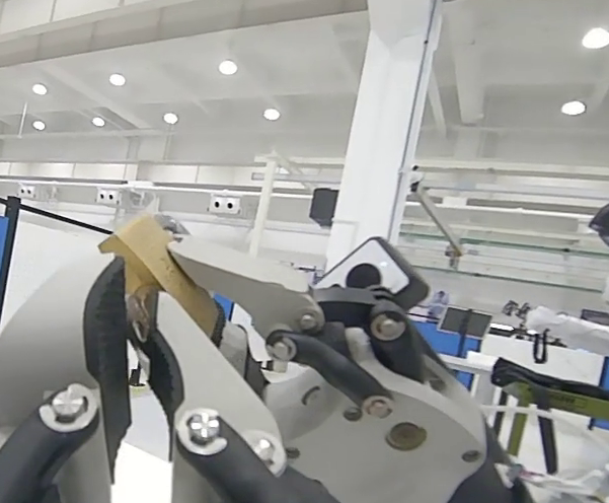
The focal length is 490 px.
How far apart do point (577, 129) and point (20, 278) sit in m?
6.300

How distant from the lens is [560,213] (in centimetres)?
679.5

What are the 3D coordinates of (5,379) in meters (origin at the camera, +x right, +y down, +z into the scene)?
(-0.070, 0.030, 0.100)

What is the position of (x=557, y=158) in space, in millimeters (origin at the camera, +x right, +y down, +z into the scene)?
(2835, -1038, 6629)

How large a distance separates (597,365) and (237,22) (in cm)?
437.7

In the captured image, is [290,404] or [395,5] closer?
[290,404]

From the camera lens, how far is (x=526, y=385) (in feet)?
7.821

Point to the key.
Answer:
(141, 322)

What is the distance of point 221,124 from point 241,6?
190.2 centimetres

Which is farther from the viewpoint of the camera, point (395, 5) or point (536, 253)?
point (536, 253)

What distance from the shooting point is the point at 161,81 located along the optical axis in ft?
20.241

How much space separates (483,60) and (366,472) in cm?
608.1

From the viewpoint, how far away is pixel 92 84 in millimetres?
6066

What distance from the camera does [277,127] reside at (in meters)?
6.713

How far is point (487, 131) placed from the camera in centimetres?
669.6

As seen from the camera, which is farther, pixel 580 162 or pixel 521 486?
pixel 580 162

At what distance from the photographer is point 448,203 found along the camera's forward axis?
22.432 ft

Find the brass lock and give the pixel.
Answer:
(153, 262)

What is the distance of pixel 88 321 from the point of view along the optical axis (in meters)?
0.108
